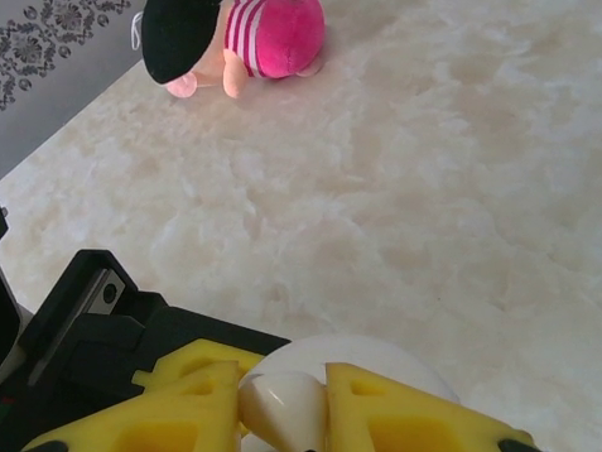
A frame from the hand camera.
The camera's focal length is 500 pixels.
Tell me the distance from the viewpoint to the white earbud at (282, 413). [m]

0.084

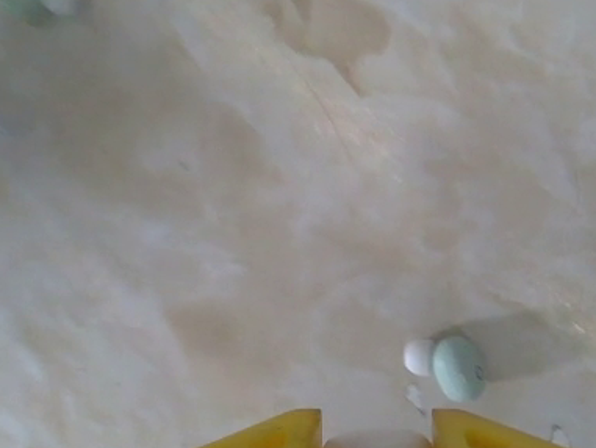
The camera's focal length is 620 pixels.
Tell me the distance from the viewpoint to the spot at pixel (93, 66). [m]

0.228

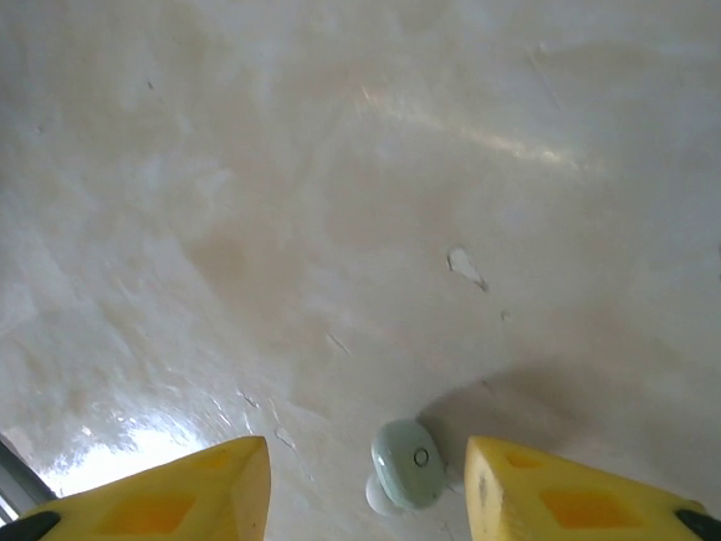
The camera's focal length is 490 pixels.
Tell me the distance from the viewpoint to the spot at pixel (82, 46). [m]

0.168

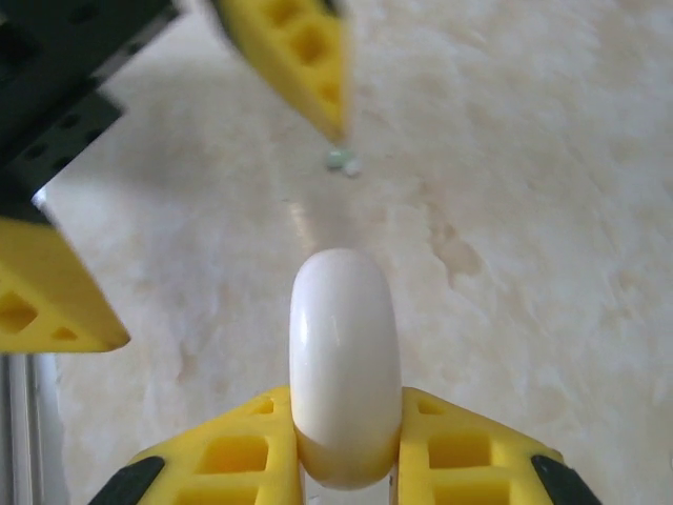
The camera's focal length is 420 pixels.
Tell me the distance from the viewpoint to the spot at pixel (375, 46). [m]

0.340

